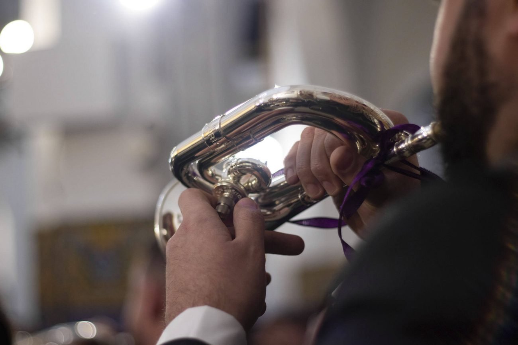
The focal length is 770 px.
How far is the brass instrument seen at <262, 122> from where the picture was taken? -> In camera coordinates, the brass instrument seen at <262, 122> has a depth of 82.0 centimeters.
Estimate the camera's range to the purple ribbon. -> The depth at the purple ribbon is 85.0 centimeters.
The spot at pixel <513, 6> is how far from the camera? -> The depth of the spot at pixel <513, 6> is 82.3 centimeters.
